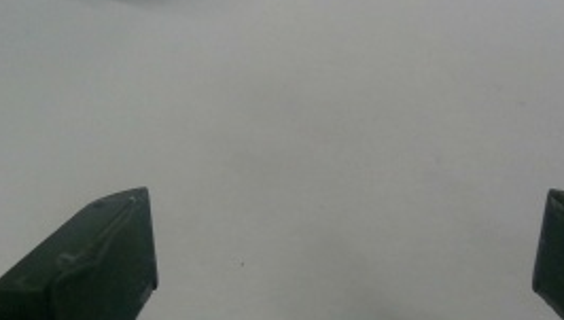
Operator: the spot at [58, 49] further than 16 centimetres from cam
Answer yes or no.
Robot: yes
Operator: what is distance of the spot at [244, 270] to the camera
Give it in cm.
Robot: 14.4 centimetres
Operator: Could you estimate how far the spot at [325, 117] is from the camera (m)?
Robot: 0.177 metres
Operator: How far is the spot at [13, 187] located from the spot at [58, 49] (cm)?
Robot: 7.0 centimetres
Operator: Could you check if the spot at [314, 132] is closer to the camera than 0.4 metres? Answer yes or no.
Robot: yes
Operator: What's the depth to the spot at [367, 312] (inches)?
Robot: 5.3 inches
